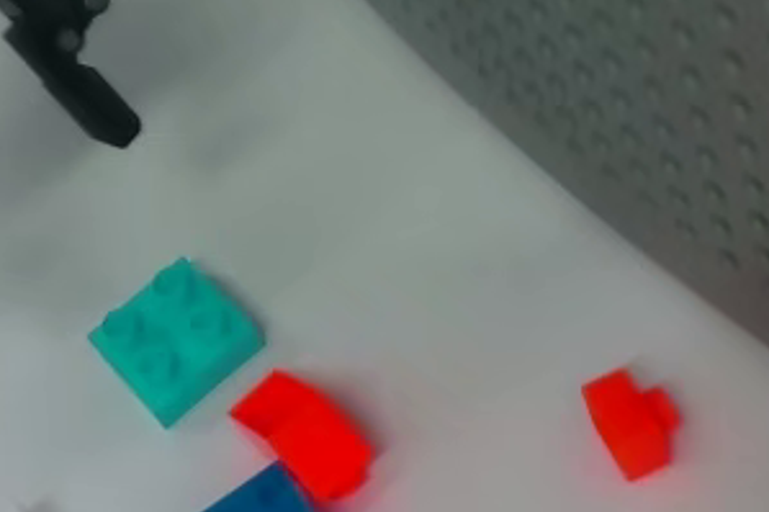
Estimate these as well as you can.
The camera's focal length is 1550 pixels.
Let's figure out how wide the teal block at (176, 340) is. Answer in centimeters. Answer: 3.2 centimeters
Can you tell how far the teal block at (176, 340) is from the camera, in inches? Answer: 14.5 inches
